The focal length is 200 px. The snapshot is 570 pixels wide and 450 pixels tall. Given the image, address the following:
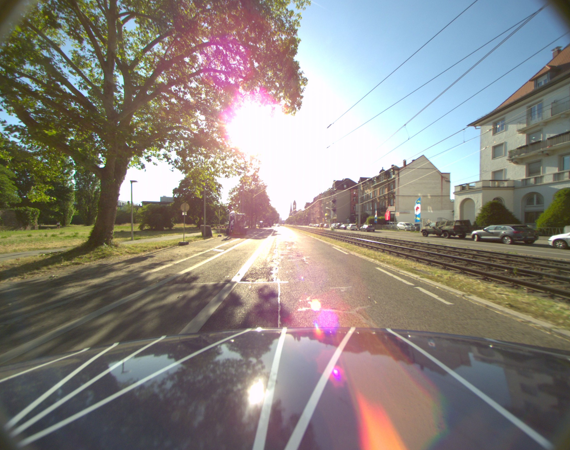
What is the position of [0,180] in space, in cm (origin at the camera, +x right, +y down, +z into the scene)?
(-3584, -557, 2549)

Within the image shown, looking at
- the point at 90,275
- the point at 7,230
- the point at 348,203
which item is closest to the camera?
the point at 90,275

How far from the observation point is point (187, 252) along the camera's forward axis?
11567mm

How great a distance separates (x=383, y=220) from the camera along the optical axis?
165 ft

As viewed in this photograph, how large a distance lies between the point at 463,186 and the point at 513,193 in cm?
481

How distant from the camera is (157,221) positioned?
34405 millimetres

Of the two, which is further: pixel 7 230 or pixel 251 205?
pixel 251 205

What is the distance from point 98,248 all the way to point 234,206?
45397mm

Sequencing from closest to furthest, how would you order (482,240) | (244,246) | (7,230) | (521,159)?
(244,246)
(482,240)
(521,159)
(7,230)

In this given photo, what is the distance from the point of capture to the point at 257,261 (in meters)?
9.13

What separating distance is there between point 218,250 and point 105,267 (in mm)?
5909

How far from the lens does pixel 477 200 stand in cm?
2532

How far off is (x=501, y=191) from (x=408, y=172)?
1049 inches

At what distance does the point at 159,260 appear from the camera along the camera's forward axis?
30.1 ft

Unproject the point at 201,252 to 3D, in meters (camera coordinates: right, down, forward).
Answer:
(-4.88, 1.61, 11.74)

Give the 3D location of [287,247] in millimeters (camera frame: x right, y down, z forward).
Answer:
(147, 1543, 13759)

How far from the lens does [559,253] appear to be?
10930 mm

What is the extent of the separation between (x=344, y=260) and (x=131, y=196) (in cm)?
1643

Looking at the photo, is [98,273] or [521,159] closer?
[98,273]

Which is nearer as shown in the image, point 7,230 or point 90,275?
point 90,275

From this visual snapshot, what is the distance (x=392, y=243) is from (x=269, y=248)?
912 cm

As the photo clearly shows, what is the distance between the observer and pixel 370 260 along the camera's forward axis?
320 inches

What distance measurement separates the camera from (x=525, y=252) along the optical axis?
11255 millimetres
